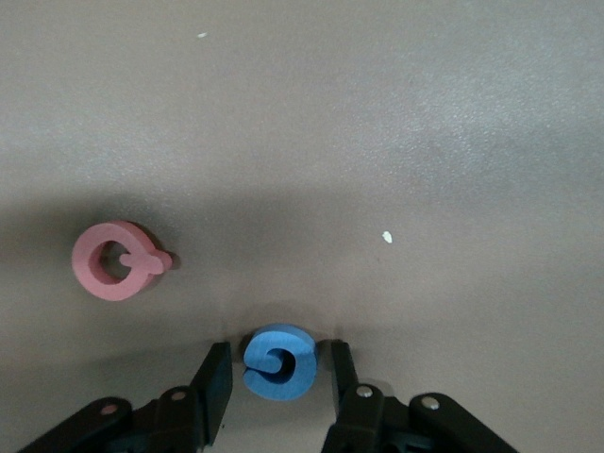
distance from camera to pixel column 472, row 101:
14.2cm
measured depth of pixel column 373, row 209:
14.9cm
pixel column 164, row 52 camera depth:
14.5cm
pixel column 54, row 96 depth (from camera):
14.9cm
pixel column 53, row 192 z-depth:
15.5cm
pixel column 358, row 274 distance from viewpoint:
15.3cm
